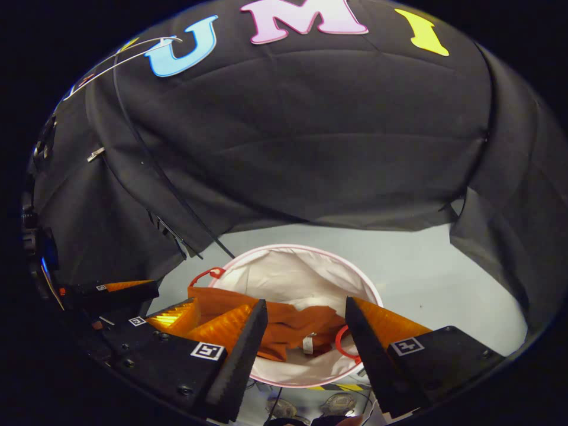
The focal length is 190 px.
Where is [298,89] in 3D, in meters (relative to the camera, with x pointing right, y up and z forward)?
(0.032, 0.427, 0.459)

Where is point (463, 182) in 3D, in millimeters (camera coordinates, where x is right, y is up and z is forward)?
(888, 186, 616)

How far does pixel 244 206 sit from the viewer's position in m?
0.950

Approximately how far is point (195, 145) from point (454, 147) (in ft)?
3.444

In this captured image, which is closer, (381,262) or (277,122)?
(277,122)

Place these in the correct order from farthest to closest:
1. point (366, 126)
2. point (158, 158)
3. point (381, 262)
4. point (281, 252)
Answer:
point (381, 262), point (158, 158), point (366, 126), point (281, 252)

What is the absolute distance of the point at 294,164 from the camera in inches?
27.83

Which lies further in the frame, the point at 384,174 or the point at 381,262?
the point at 381,262

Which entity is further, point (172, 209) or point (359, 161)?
point (172, 209)

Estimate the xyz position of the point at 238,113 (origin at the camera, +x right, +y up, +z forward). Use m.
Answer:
(-0.160, 0.378, 0.544)

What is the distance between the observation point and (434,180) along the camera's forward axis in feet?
2.148

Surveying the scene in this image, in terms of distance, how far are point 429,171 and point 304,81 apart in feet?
2.131

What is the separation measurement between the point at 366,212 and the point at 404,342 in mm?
925

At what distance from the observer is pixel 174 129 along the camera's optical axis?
57.7cm

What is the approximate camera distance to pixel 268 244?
3.537ft

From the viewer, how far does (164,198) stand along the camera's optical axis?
0.780 meters

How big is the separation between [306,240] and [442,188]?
80.5cm

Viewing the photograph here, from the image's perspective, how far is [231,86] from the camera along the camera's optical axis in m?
0.456

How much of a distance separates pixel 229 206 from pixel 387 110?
830 mm

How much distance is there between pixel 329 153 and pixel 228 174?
0.426 m

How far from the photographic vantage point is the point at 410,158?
60.0cm

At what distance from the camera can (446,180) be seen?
639 millimetres

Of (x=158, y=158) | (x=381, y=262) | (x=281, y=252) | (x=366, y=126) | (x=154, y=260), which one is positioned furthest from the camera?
(x=154, y=260)
